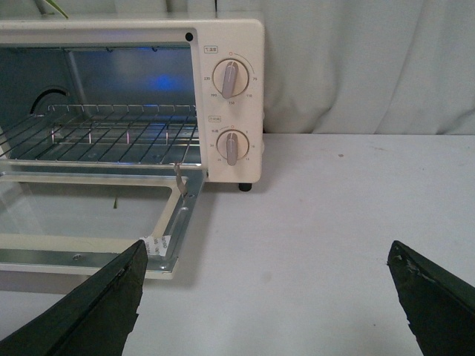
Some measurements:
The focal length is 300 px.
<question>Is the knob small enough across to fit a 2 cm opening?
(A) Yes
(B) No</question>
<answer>B</answer>
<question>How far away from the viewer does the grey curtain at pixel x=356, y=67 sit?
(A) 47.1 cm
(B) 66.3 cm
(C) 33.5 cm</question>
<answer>A</answer>
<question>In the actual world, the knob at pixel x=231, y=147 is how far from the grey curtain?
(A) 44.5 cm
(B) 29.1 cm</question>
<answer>B</answer>
